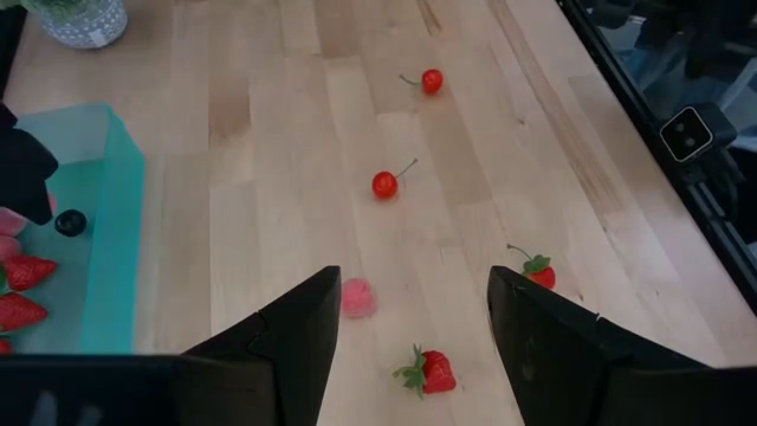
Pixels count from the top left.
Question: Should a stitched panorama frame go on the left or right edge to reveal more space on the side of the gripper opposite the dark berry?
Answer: Right

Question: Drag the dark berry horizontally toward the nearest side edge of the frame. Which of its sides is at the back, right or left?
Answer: Right

